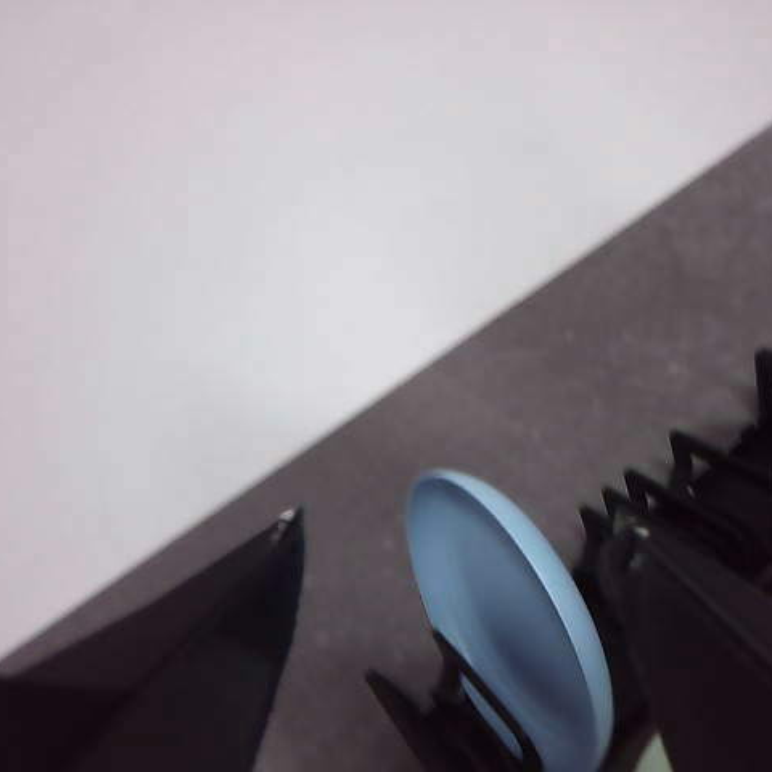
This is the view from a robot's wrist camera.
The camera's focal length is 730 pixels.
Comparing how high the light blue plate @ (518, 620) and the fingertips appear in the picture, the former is lower.
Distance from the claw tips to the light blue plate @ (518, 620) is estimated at 359 mm.
